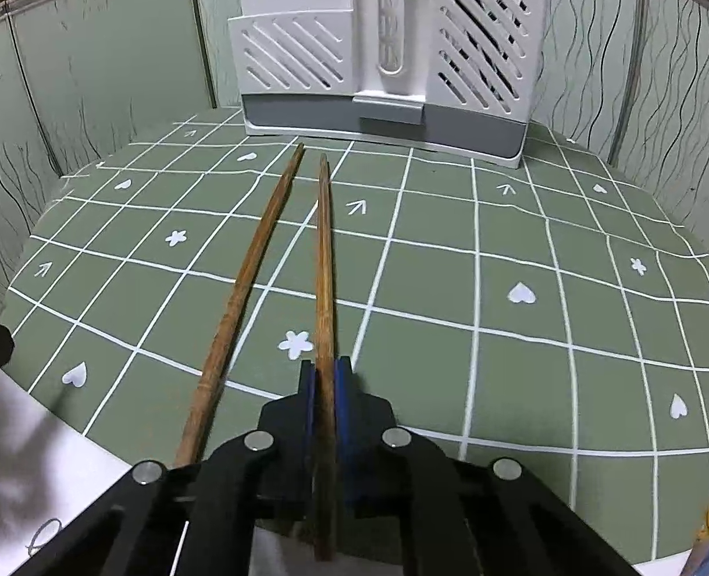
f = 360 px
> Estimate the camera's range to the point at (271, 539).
94 millimetres
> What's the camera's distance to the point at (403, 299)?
161 millimetres
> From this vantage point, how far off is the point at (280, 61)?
237 millimetres
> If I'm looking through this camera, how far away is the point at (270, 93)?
260 millimetres
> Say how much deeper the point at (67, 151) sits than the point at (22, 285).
329 millimetres
